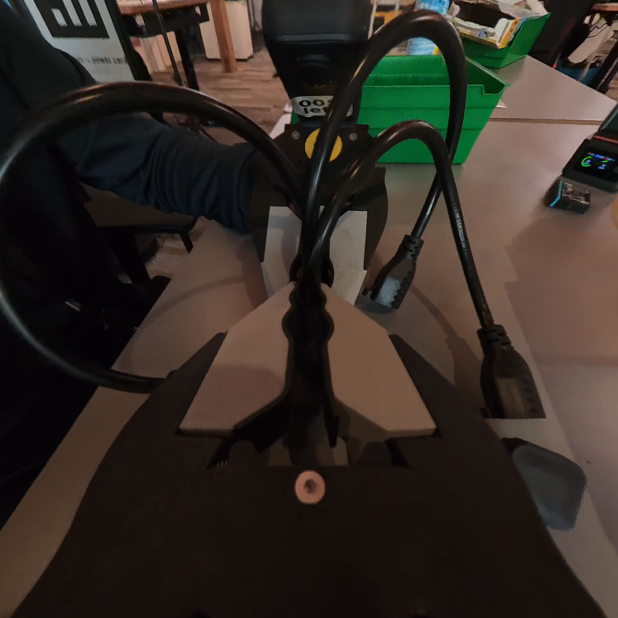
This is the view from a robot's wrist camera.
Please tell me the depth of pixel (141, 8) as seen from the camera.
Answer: 147 centimetres
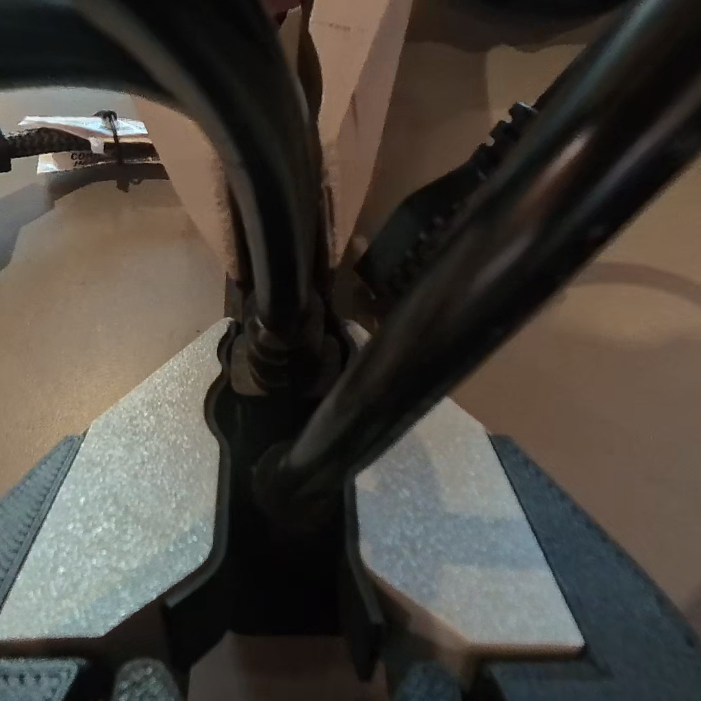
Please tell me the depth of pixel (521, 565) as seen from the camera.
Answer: 7 centimetres
